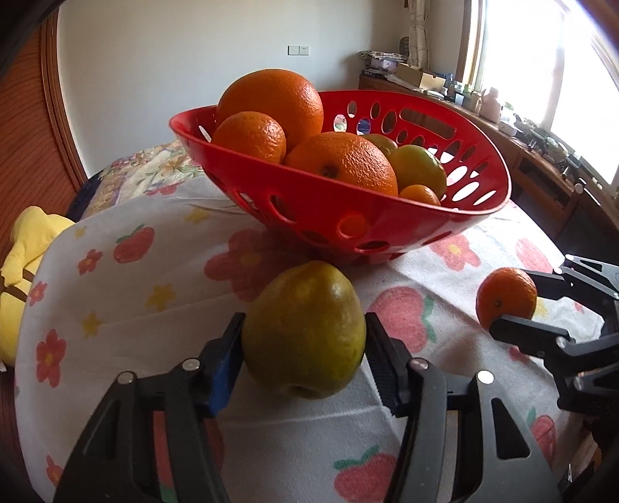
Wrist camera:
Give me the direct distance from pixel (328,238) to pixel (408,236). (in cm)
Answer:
3.4 centimetres
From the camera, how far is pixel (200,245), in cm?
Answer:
18.2 centimetres
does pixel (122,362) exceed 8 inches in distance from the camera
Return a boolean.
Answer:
false
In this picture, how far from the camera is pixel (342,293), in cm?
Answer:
9.5 centimetres
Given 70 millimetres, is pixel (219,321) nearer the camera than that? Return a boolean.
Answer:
false
